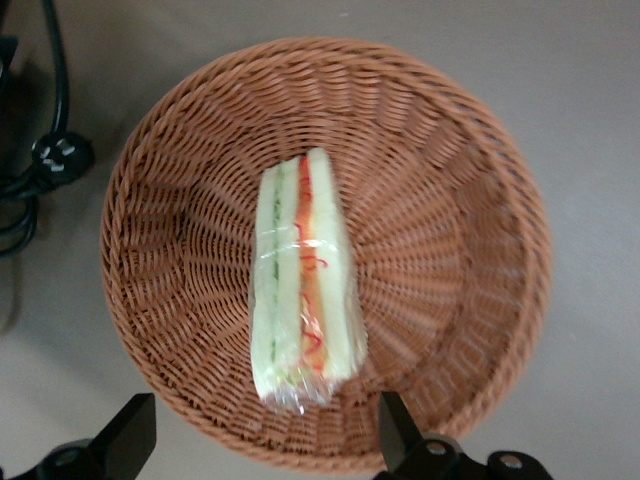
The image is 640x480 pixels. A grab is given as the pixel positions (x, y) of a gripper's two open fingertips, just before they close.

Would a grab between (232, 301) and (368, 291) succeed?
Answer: Yes

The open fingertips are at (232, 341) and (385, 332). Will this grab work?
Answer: Yes

